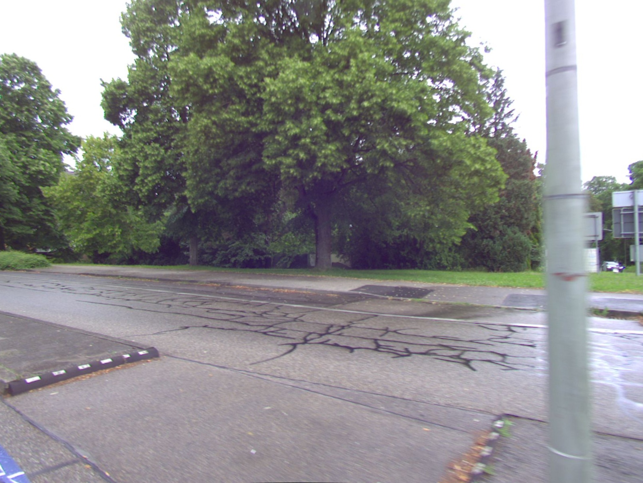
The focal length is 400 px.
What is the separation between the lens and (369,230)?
28.4 m

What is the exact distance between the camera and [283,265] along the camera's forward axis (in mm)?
32714

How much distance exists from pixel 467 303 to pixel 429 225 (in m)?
9.71

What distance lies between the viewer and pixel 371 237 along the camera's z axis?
2455 cm

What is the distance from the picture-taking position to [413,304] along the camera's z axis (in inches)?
434

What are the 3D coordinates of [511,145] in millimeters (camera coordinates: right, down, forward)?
(11769, -5755, 25495)

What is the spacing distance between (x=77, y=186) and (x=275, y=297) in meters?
26.9

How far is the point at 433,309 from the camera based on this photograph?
10006 millimetres

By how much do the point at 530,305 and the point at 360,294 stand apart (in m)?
4.67

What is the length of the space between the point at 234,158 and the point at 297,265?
55.0ft

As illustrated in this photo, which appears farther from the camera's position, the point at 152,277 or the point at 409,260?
the point at 409,260

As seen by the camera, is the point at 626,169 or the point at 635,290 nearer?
the point at 635,290

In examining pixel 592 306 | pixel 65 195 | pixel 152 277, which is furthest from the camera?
pixel 65 195

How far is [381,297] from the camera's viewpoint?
12.4 metres

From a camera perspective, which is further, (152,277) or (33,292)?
(152,277)

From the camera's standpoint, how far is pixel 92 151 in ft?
105

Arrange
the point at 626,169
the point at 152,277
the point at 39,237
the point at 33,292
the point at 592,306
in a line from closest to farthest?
the point at 592,306, the point at 33,292, the point at 152,277, the point at 39,237, the point at 626,169

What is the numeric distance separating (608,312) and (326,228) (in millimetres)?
11521

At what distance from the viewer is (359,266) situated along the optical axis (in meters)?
29.3

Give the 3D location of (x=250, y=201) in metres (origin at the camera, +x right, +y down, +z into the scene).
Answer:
(-3.99, -2.21, 22.35)

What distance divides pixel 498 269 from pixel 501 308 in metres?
15.5

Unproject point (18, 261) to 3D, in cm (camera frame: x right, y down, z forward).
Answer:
(-1944, 125, 2479)

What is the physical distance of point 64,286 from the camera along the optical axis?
1477 centimetres
